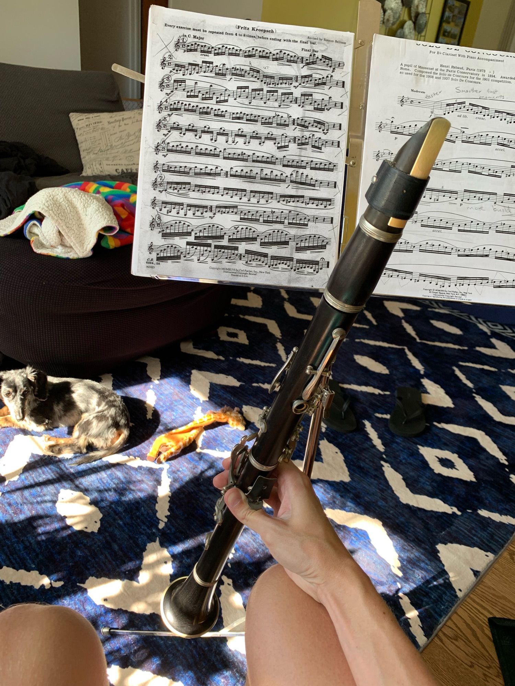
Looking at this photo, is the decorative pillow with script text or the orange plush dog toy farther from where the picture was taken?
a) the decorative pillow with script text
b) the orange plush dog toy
a
